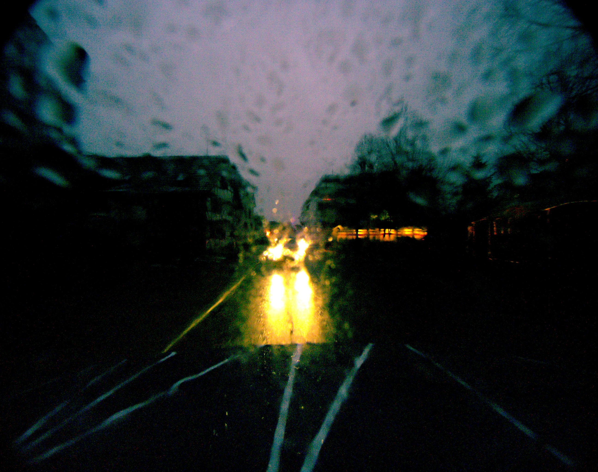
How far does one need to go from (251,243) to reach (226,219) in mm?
8525

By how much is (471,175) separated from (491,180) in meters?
1.28

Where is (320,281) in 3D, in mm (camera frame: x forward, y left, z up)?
(7816, -740, -1613)

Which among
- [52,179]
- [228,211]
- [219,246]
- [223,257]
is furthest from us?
[228,211]

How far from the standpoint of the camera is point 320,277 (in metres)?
8.70

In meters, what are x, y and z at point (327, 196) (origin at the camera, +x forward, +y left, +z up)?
(40.64, -5.20, 8.19)

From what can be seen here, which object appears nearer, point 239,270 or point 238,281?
point 238,281

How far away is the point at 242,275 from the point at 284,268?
8.39 ft

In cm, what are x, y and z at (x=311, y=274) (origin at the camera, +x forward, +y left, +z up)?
(945, -51, -161)

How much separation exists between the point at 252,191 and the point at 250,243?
7.72 m

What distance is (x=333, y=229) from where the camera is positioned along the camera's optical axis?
133ft

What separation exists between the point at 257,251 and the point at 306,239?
141 feet

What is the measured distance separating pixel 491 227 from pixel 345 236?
104 feet

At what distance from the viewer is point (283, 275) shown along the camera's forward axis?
9.25 metres

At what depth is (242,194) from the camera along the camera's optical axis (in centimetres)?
2532

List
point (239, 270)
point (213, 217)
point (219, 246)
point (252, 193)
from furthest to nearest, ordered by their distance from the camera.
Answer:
point (252, 193), point (219, 246), point (213, 217), point (239, 270)

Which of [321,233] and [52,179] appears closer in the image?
[52,179]

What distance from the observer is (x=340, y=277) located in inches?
334

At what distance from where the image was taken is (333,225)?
3917 centimetres

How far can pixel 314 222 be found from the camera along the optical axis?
144 ft

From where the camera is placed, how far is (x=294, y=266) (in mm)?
11814

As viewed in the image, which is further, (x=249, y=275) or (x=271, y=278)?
(x=249, y=275)

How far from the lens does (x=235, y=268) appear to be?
11.2 meters
